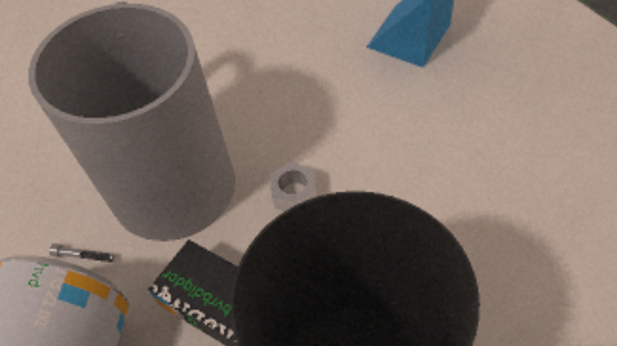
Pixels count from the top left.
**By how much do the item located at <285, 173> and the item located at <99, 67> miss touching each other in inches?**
0.9

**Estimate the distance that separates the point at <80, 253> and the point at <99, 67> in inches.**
4.0

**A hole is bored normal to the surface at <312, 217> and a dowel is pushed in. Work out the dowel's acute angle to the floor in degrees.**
0

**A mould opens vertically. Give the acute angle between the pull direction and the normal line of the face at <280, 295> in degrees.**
88

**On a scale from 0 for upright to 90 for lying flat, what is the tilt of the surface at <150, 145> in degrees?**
0

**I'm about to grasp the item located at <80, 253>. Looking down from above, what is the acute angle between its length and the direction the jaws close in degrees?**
8

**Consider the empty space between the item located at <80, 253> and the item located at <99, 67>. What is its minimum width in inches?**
0.6

